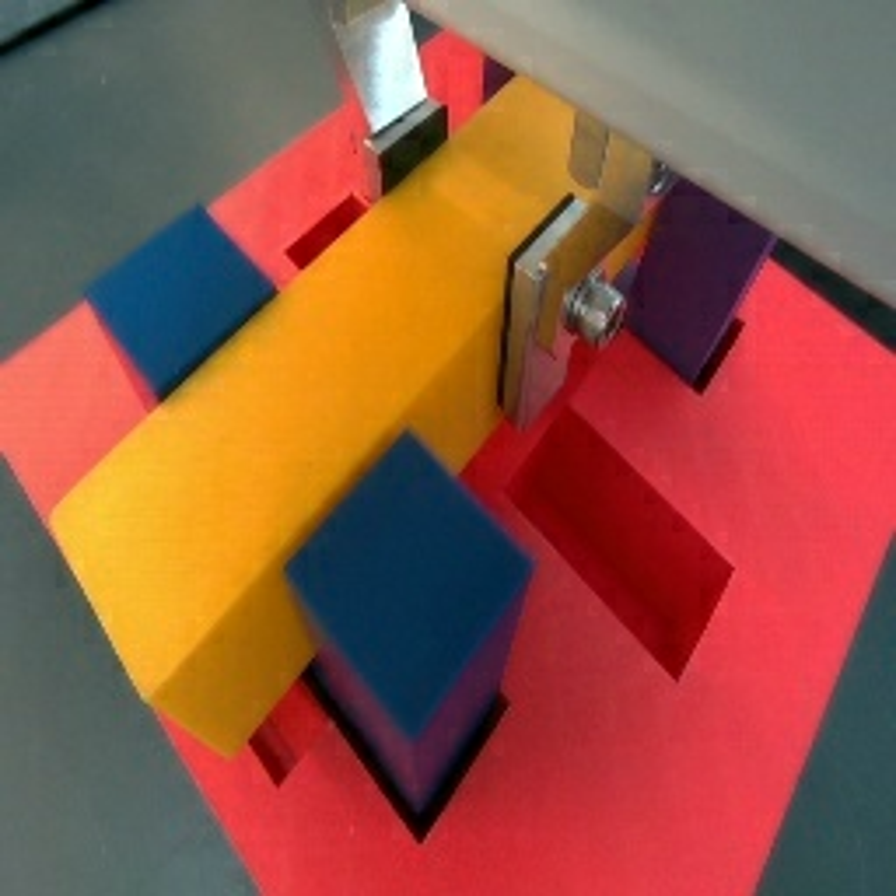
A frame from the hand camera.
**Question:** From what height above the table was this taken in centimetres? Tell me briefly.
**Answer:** The camera is 19.9 centimeters above the table.

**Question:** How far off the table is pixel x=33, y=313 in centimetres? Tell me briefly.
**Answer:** Relative to the table, the height of pixel x=33, y=313 is 0.0 centimeters.

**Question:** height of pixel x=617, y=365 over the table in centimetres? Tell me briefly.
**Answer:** Pixel x=617, y=365 is 5.3 centimeters above the table.

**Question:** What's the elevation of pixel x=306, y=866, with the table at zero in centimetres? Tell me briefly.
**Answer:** Measured up from the table, pixel x=306, y=866 is at 5.4 centimeters.

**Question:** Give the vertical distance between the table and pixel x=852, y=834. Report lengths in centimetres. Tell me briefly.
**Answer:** Measured up from the table, pixel x=852, y=834 is at 0.0 centimeters.

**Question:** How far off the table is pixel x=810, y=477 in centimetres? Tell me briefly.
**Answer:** Pixel x=810, y=477 is 5.4 centimeters above the table.

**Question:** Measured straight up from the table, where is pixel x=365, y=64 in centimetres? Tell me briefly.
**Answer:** Relative to the table, the height of pixel x=365, y=64 is 12.6 centimeters.

